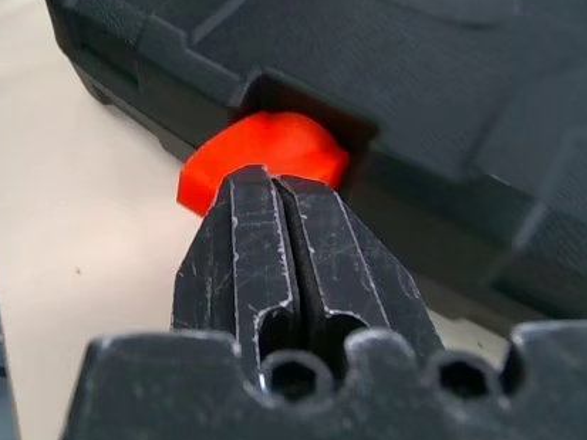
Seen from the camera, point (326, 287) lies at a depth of 6.6 centimeters.
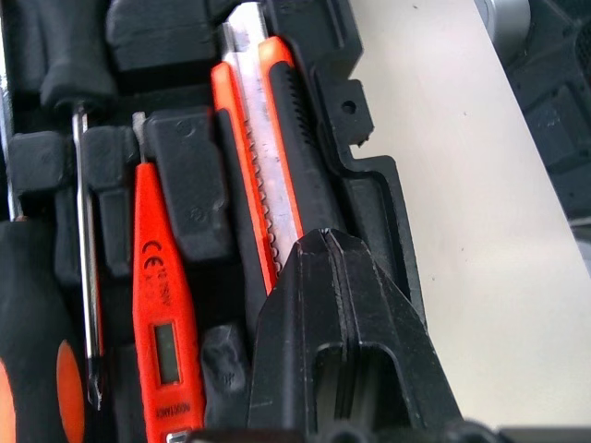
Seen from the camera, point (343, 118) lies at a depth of 11.4 centimeters.
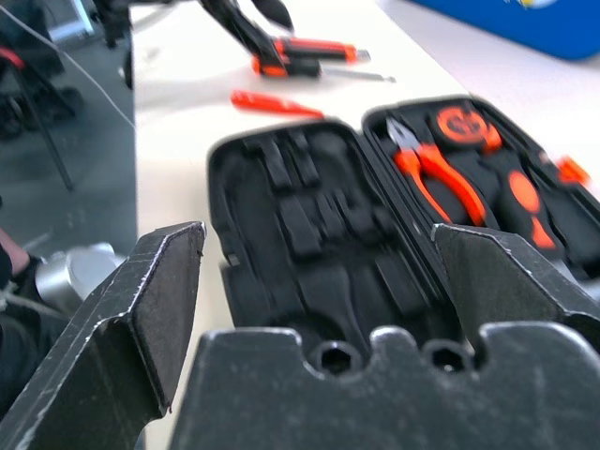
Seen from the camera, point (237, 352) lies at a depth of 5.1 centimeters.
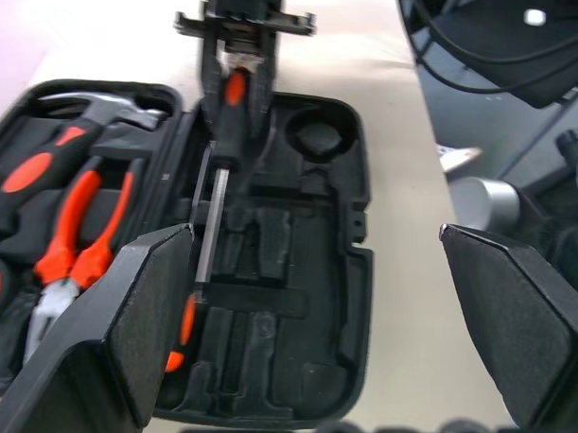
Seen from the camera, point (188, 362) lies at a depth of 20.3 centimeters.
